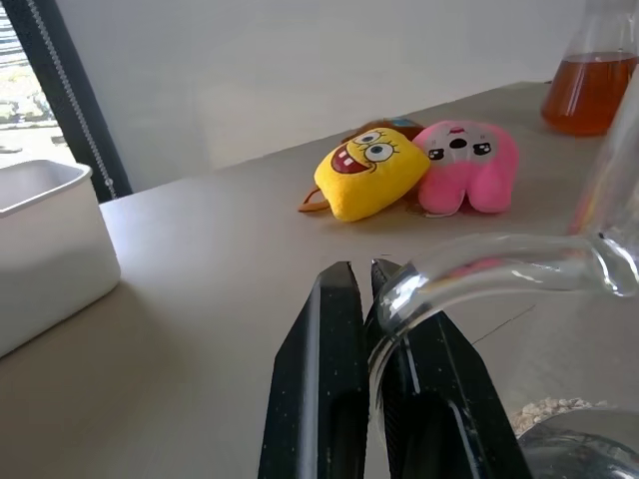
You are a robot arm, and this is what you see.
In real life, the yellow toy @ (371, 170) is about one hundred eleven millimetres long.
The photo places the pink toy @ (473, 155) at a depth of three hundred eighteen millimetres.
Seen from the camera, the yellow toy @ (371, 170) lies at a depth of three hundred sixteen millimetres.
